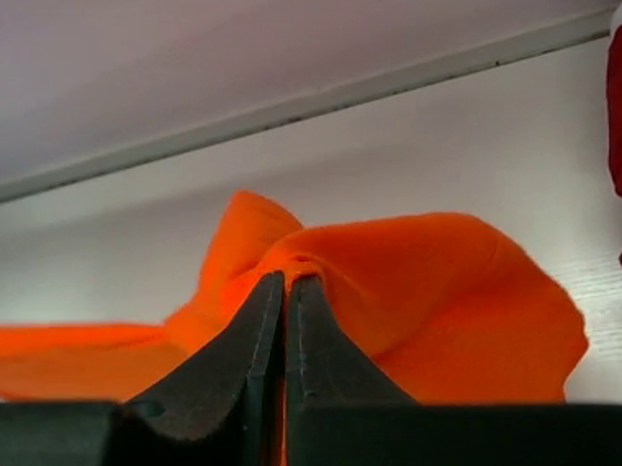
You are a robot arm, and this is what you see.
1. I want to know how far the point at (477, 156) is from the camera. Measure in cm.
I'd say 60.5 cm.
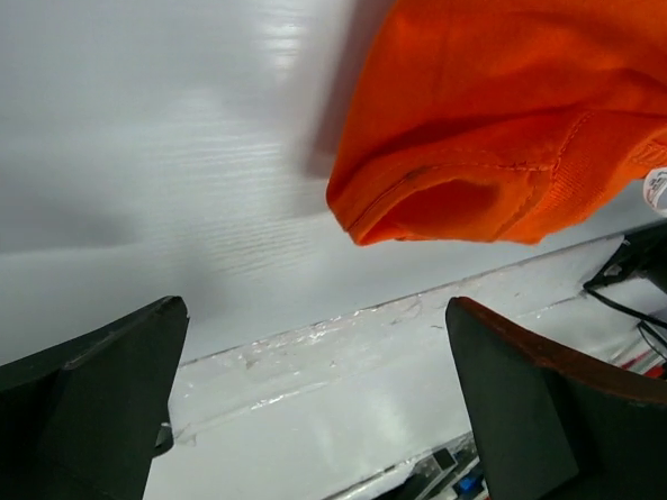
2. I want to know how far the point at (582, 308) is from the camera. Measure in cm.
I'd say 51.0 cm.
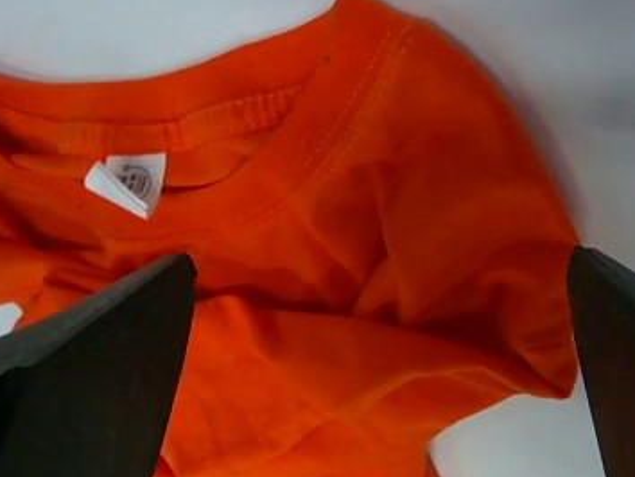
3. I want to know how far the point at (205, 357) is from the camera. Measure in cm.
I'd say 26.6 cm.
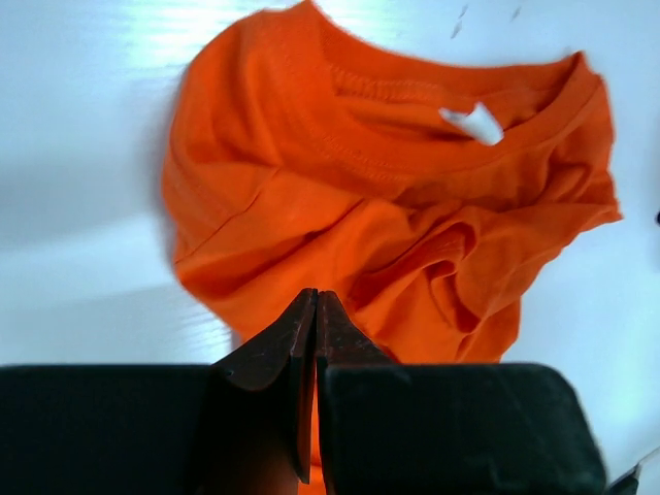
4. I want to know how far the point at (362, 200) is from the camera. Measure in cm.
I'd say 19.1 cm.
